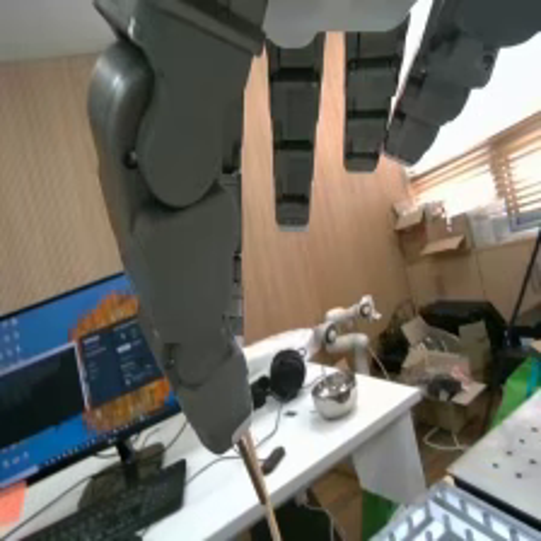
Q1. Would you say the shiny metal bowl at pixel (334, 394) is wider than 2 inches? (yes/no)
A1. Yes

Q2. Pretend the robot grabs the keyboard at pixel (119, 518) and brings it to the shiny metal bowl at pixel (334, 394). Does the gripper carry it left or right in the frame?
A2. Right

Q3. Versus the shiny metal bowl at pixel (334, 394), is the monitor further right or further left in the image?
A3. Left

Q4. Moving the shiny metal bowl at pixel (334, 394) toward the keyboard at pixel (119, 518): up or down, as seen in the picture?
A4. Down

